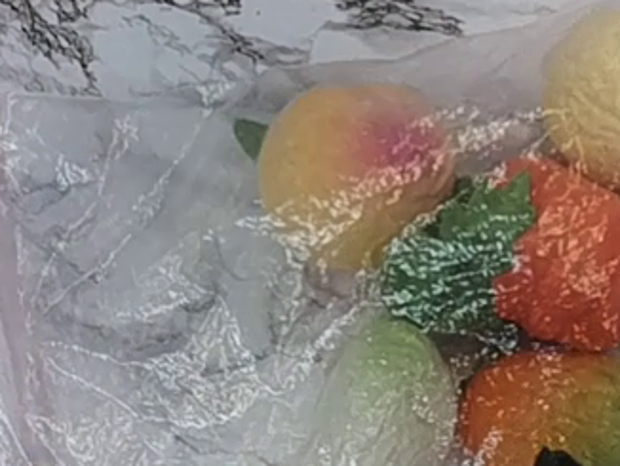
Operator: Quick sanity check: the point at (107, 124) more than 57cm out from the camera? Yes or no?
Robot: No.
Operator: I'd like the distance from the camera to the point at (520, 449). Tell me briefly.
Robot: 20.4cm from the camera.
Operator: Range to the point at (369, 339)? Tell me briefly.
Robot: Maybe 22.2cm.
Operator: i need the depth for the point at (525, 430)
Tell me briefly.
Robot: It's about 20.4cm away.
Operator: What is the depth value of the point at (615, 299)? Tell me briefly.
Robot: That's 19.9cm.
